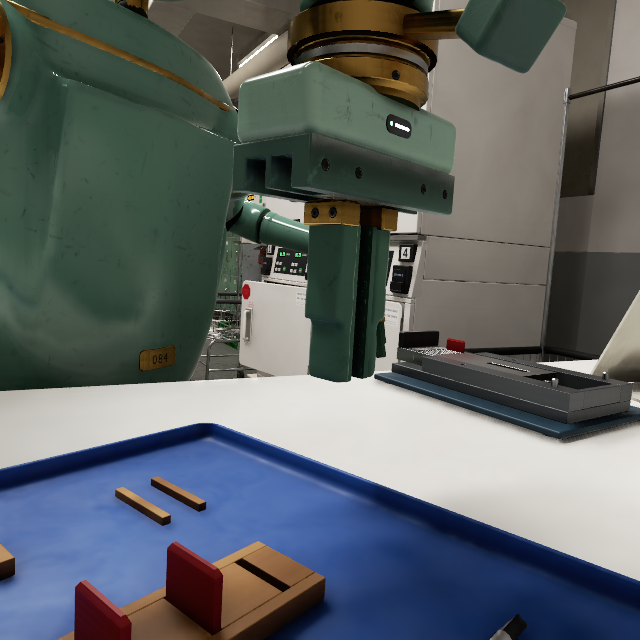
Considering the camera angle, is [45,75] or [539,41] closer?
[539,41]

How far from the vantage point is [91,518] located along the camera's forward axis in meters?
0.240

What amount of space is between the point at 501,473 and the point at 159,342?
43.6 cm

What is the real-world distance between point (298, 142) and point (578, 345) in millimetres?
2650

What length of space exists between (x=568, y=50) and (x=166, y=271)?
212.6 cm

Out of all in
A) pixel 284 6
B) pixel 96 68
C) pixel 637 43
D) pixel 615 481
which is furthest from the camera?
pixel 284 6

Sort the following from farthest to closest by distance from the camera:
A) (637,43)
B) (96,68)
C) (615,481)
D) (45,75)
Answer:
(637,43) > (96,68) > (45,75) > (615,481)

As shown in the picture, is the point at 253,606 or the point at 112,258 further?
the point at 112,258

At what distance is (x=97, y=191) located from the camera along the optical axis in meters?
0.546

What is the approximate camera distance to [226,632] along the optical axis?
0.529ft

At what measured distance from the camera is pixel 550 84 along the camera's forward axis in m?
2.095

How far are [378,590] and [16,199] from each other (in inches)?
18.66

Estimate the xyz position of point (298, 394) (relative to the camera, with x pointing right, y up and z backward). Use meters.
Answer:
(-0.020, -0.069, -0.499)

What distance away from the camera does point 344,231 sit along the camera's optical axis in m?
0.243

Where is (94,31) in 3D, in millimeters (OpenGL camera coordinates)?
(-222, 285, -534)

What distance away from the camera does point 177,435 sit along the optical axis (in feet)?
1.110

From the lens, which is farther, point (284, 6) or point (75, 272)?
point (284, 6)

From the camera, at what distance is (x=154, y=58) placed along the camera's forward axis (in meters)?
0.589

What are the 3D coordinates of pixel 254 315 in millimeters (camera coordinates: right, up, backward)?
(-352, 24, -2904)

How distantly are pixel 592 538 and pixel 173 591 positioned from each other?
0.198 meters

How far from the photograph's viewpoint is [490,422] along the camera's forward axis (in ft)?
1.464

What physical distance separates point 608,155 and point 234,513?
267.4cm

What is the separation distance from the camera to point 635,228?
2313 mm
